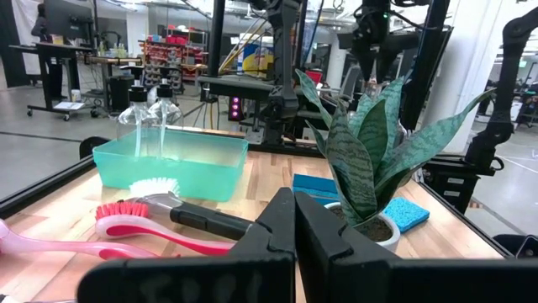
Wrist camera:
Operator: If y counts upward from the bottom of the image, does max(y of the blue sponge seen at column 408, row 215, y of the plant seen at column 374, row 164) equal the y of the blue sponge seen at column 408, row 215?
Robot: no
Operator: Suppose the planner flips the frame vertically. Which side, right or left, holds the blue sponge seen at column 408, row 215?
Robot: right
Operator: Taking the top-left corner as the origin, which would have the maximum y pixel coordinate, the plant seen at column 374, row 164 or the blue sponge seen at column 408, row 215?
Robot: the blue sponge
